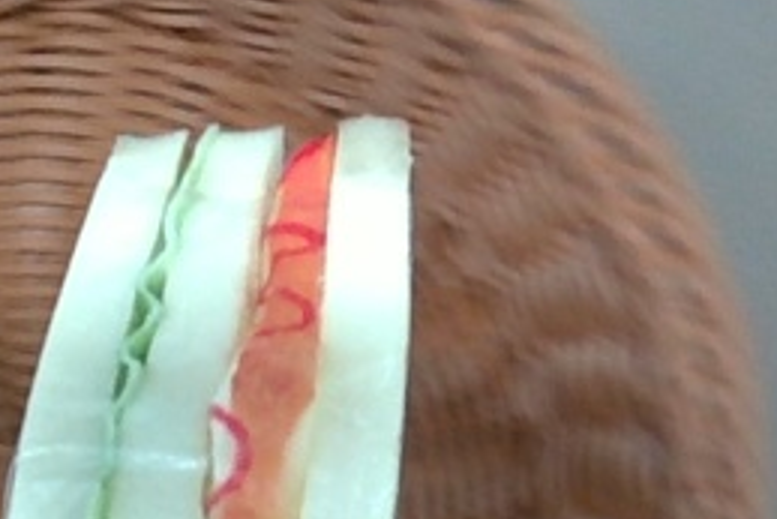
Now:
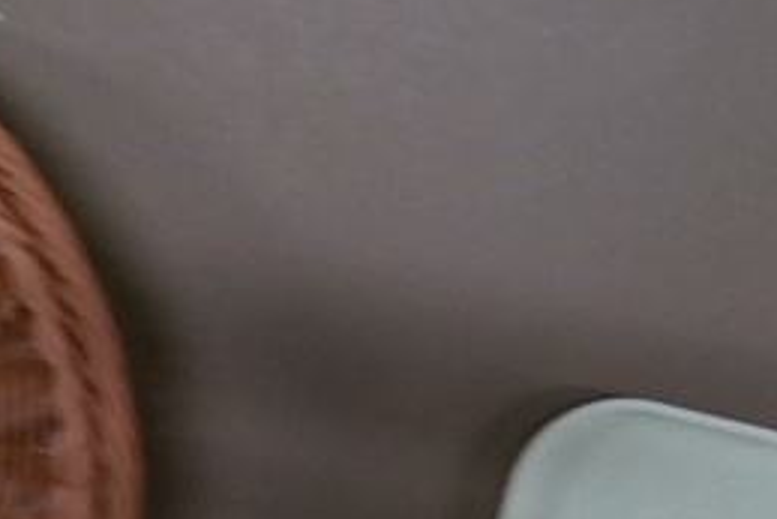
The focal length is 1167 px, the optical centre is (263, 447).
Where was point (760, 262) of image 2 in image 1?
out of view
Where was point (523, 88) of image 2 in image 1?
out of view
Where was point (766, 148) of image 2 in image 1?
out of view
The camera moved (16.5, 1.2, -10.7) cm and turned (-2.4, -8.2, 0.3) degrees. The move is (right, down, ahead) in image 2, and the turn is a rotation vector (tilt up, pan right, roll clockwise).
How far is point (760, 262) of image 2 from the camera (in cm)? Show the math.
Same point in image 1: out of view, so can't triangulate
Estimated depth: about 33.9 cm
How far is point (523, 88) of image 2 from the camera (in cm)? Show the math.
Same point in image 1: out of view, so can't triangulate
Estimated depth: about 33.6 cm
